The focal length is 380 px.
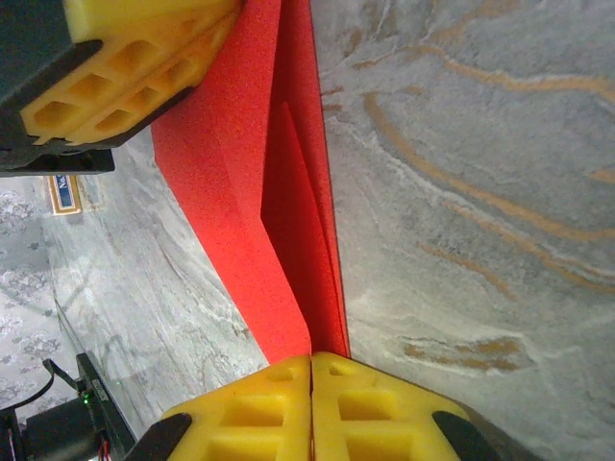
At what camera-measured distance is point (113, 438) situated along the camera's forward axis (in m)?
0.353

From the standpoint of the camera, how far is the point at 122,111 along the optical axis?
0.106 meters

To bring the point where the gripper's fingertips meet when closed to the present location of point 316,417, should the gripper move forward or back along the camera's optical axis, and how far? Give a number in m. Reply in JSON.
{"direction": "back", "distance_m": 0.030}

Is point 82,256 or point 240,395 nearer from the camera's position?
point 240,395

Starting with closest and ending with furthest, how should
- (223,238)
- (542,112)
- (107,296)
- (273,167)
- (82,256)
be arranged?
(542,112) → (273,167) → (223,238) → (107,296) → (82,256)

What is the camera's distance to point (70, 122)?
91 mm

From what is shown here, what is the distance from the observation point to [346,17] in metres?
0.072

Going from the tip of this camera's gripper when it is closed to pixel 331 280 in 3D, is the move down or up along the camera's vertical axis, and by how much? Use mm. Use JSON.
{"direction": "up", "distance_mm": 24}

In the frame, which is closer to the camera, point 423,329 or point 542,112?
point 542,112

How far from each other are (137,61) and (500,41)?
0.248 feet

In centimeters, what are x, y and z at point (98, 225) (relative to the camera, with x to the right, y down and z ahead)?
(-15.1, -0.4, 26.8)

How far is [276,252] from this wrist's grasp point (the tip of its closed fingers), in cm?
3.2

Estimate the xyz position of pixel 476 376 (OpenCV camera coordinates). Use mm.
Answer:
(29, 25, 65)

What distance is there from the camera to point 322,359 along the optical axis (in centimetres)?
8.6

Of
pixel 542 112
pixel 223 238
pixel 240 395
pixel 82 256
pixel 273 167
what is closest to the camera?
pixel 542 112

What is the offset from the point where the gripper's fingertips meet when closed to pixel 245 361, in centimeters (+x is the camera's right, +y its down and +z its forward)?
(-2.3, 1.0, 3.7)

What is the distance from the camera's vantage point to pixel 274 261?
4.01 inches

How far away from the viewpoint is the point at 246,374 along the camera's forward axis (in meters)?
0.133

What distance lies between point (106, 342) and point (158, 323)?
0.172 meters

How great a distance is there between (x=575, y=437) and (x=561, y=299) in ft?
0.069

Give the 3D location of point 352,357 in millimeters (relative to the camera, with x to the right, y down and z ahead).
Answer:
(10, 30, 88)

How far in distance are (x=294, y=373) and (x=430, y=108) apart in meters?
0.059

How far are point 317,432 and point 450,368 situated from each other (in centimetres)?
2.7

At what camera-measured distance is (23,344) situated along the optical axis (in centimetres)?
60.4

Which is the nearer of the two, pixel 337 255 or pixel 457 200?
pixel 457 200

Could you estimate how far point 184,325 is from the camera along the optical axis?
171 millimetres

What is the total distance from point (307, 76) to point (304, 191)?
0.025 metres
